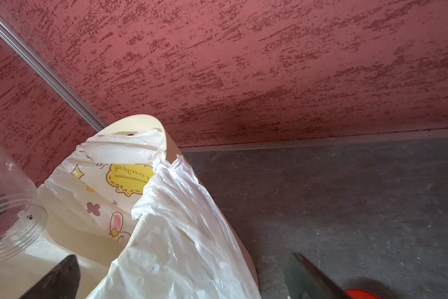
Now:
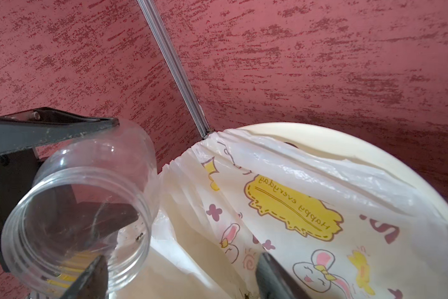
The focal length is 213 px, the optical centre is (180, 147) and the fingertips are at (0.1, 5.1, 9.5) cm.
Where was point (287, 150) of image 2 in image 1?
[119, 139]
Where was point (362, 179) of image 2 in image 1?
[152, 139]
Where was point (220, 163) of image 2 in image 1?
[83, 167]
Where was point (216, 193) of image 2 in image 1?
[92, 193]
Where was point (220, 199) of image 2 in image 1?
[97, 196]
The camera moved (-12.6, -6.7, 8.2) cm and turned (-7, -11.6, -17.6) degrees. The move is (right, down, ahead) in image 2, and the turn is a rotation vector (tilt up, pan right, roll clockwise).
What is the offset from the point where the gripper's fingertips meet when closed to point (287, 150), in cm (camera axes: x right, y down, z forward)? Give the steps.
Same point in image 1: (119, 139)
Lens distortion: small
Without the rotation = (119, 139) rotated by (7, 11.6, 17.6) degrees = (172, 102)
Disparity in x = 172 - 287 = -115 px
Pixels from centre = 172 - 180 = -8 px
Depth = (focal length × move right - pixels from centre × move ahead) / disparity = (213 × (-12.6) - (-8) × 8.2) / (-115) = (-2683.8 - (-65.6)) / (-115) = -2618.2 / (-115) = 22.8 cm
Right of the camera = (x - centre x) × depth / focal length = (287 - 180) × 22.8 / 213 = 11.5 cm
Down from the camera = (y - centre y) × depth / focal length = (150 - 147) × 22.8 / 213 = 0.3 cm
Offset = (right, down, depth) - fingertips = (11.5, 0.3, 22.8) - (0.1, 5.1, 9.5) = (11.4, -4.8, 13.3) cm
Would the fingertips close on that exact spot? no
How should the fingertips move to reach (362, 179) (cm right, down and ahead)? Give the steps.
Same point in image 1: (152, 139)
Lens distortion: small
Without the rotation = (152, 139) rotated by (7, 11.6, 17.6) degrees = (202, 112)
Disparity in x = 202 - 362 = -160 px
Pixels from centre = 202 - 180 = 22 px
Depth = (focal length × move right - pixels from centre × move ahead) / disparity = (213 × (-12.6) - 22 × 8.2) / (-160) = (-2683.8 - 180.4) / (-160) = -2864.2 / (-160) = 17.9 cm
Right of the camera ≈ 15.3 cm
Down from the camera ≈ 2.5 cm
Offset = (right, down, depth) - fingertips = (15.3, 2.5, 17.9) - (0.1, 5.1, 9.5) = (15.2, -2.6, 8.4) cm
Would the fingertips close on that exact spot? no
